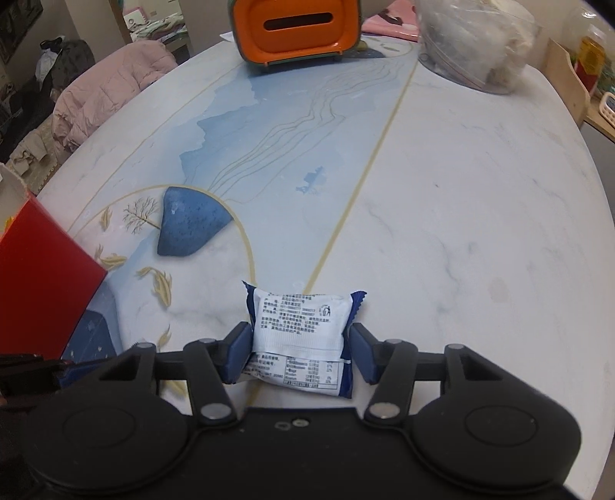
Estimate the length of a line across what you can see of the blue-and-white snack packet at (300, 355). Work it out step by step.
Physical size: about 5.0 cm
Edge pixels: (298, 389), (304, 295)
Size in the image = sqrt((304 - 298)^2 + (389 - 295)^2) = 94 px
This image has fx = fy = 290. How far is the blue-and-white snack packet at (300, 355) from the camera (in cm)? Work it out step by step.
Depth = focal length * physical size / size in the image = 290 * 5.0 / 94 = 15.4 cm
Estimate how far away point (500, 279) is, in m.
0.178
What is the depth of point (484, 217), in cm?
20.6
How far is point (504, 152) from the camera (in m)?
0.244
